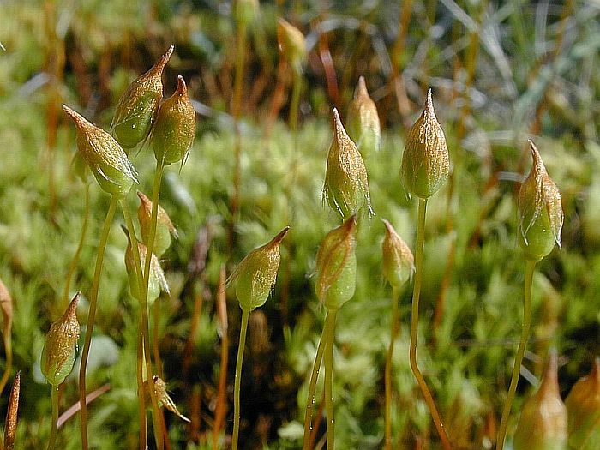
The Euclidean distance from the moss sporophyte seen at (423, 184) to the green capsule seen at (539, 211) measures 0.5 centimetres.
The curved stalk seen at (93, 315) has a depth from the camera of 4.7 centimetres.
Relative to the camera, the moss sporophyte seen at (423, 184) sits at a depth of 4.4 centimetres.
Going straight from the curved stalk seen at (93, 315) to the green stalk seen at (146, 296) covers 0.3 centimetres.
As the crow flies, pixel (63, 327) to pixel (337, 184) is 1.4 centimetres.
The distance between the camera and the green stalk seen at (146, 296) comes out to 4.6 centimetres.
